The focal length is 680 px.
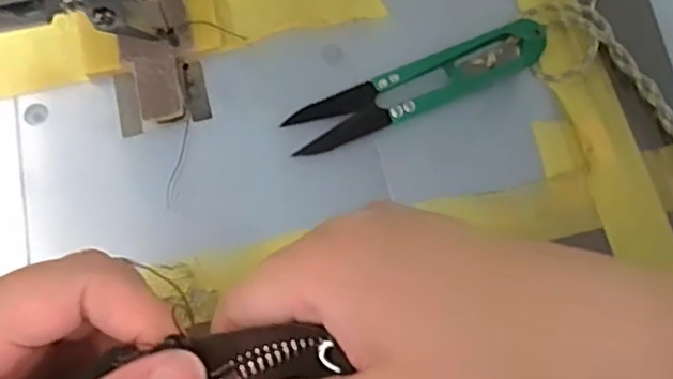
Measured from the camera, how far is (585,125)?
261 mm

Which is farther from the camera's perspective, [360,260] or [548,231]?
[548,231]

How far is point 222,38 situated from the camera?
270mm

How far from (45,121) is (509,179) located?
17.9 centimetres

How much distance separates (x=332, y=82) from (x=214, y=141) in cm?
5.1

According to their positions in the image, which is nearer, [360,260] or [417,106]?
[360,260]

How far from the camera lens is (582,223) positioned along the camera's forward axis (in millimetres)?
250

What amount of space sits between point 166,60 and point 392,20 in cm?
9.2

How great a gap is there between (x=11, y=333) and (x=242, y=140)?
112 mm

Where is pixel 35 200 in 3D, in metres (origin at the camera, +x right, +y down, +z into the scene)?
(-0.110, 0.004, 0.254)

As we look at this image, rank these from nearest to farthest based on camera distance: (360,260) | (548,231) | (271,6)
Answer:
(360,260) → (548,231) → (271,6)

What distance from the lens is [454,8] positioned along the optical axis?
0.906ft

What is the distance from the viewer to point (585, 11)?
271 millimetres

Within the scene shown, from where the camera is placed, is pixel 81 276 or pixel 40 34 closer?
pixel 81 276

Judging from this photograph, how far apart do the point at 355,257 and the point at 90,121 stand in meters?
0.145

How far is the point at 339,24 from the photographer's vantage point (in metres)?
0.276

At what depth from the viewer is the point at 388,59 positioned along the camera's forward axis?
0.270m

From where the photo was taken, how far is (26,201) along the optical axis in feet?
0.831

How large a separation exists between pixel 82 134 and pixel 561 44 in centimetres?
19.2

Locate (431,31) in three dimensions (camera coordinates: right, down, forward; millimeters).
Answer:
(39, -65, 273)

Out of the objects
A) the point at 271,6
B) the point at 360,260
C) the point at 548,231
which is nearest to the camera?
the point at 360,260

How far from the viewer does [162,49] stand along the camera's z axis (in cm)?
26.5

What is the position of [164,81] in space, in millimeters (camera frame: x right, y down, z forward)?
(-66, -41, 260)
